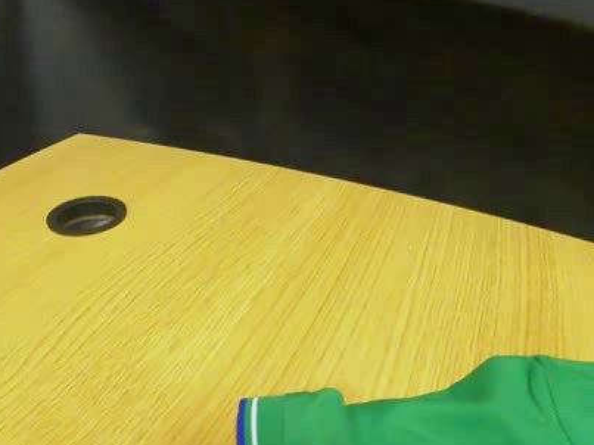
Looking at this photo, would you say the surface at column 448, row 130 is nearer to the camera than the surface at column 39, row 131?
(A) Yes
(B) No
(A)

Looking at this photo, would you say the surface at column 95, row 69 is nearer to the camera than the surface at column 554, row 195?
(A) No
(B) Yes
(A)

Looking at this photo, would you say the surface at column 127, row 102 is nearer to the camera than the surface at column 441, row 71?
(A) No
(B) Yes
(A)

